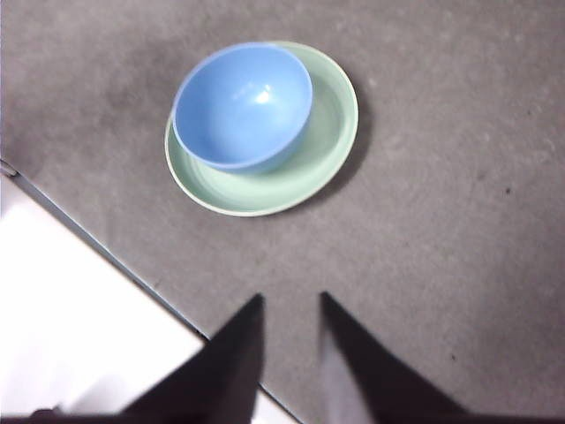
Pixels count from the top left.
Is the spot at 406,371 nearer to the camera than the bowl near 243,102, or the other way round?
the spot at 406,371
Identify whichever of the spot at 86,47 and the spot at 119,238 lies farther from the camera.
the spot at 86,47
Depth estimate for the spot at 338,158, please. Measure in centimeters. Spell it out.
thirty-eight centimetres
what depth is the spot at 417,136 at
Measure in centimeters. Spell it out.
thirty-eight centimetres
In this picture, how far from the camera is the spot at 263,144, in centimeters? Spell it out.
forty-one centimetres
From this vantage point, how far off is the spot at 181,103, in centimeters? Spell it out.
thirty-nine centimetres
